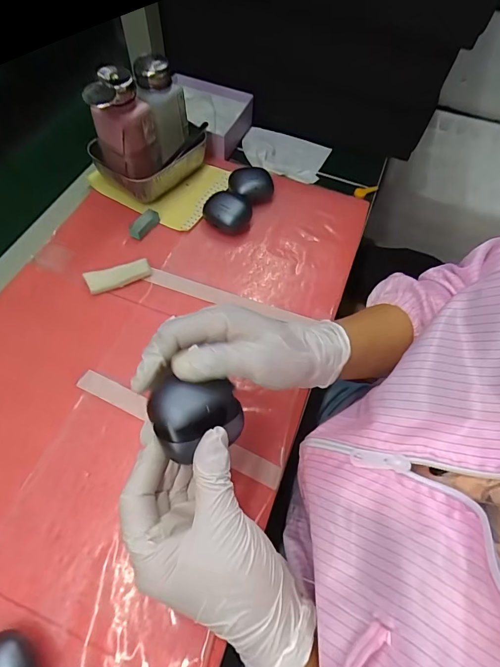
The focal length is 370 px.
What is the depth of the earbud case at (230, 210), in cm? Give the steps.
Edge pixels: (202, 212), (252, 212)
True size ≈ 6.1 cm
Apparent size = 252 - 202 = 50 px
Distance from the camera = focal length × true size / apparent size = 370 × 6.1 / 50 = 45.1 cm
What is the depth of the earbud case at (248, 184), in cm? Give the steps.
Edge pixels: (227, 186), (274, 186)
True size ≈ 5.9 cm
Apparent size = 274 - 227 = 47 px
Distance from the camera = focal length × true size / apparent size = 370 × 5.9 / 47 = 46.4 cm
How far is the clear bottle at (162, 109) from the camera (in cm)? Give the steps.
Edge pixels: (145, 54), (179, 149)
True size ≈ 11.9 cm
Apparent size = √((179 - 145)² + (149 - 54)²) = 101 px
Distance from the camera = focal length × true size / apparent size = 370 × 11.9 / 101 = 43.6 cm
